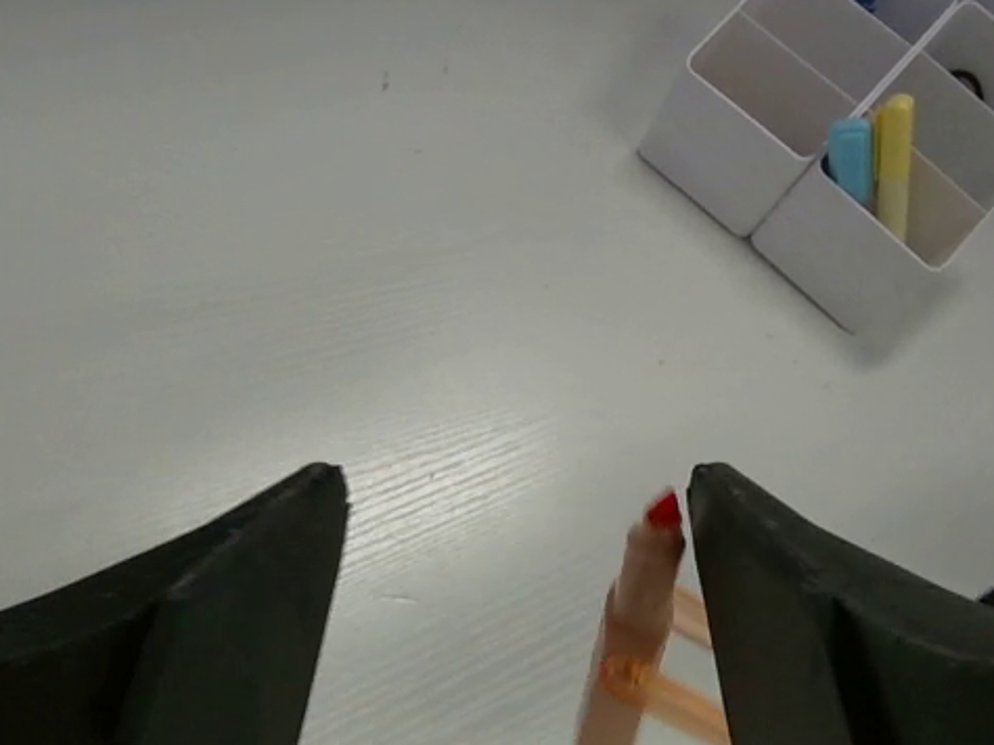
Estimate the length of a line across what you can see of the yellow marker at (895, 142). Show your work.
Actual span ≈ 7.6 cm
Endpoints: (893, 231), (897, 95)
Span in pixels = sqrt((897 - 893)^2 + (231 - 95)^2) = 136 px
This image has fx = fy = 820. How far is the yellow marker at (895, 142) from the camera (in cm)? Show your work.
Distance from the camera = focal length * actual span / span in pixels = 820 * 7.6 / 136 = 45.8 cm
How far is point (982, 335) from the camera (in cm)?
55.8
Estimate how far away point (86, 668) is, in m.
0.070
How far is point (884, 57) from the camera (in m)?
0.490
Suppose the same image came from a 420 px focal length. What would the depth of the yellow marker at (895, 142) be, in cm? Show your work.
Distance from the camera = focal length * actual span / span in pixels = 420 * 7.6 / 136 = 23.5 cm
